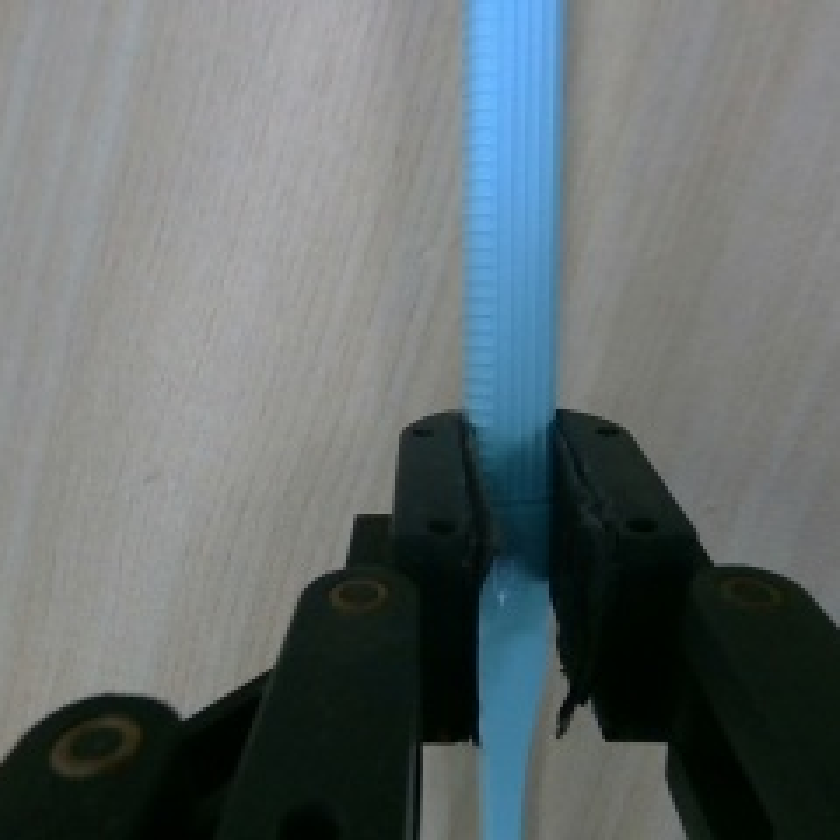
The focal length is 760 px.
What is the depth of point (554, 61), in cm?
9.0
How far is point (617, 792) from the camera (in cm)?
13.1
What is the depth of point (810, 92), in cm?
11.3
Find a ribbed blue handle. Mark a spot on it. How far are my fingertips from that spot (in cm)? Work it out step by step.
Where the fingertips would meet: at (512, 471), depth: about 11.4 cm
Ribbed blue handle: at (512, 264), depth: about 9.2 cm
Ahead = object depth - fingertip depth = 9.2 - 11.4 = -2.2 cm
Right of the fingertips: about -0.2 cm
Down from the fingertips: about -2.6 cm
Straight-line distance = sqrt(ahead^2 + right^2 + down^2) = sqrt((-2.2)^2 + (-0.2)^2 + (-2.6)^2) = 3.4 cm
